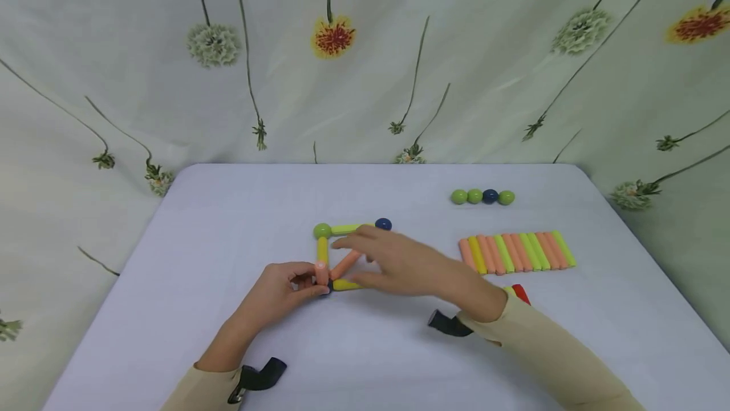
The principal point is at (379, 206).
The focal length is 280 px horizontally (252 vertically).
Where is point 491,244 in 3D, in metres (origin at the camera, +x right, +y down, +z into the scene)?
(0.222, 0.083, 0.544)

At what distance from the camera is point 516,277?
1.656ft

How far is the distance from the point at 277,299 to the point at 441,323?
0.224 meters

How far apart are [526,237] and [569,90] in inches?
13.07

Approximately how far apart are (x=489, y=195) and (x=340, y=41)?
44.0cm

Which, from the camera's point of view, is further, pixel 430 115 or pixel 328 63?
pixel 430 115

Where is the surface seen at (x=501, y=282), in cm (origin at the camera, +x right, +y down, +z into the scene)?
(22.0, 15.4, 49.8)

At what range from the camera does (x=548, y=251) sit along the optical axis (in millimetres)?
537

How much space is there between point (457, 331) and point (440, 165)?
0.438 meters

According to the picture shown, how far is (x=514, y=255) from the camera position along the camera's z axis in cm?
52.9

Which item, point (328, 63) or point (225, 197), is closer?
point (328, 63)

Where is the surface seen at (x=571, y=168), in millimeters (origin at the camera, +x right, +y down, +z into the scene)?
(501, -108, 720)

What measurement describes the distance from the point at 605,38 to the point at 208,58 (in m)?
0.660

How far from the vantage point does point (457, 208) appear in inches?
24.42

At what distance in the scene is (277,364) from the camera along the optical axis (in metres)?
0.384

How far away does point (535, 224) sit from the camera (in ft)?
1.984

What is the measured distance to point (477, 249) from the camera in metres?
0.535

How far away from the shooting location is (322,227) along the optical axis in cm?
53.0

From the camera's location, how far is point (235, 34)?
42.8 centimetres

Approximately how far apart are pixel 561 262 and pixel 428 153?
0.385 m
